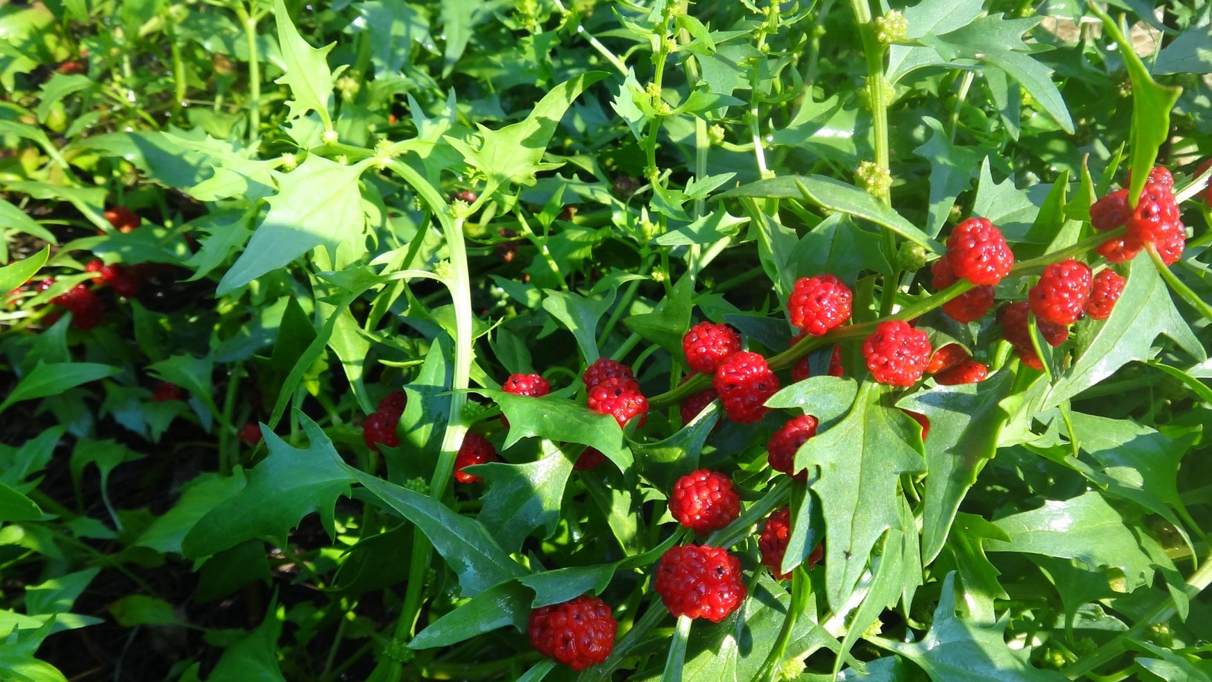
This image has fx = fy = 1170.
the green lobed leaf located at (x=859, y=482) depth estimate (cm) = 18
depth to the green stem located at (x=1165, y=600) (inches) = 9
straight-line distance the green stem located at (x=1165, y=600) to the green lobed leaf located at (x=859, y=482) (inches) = 3
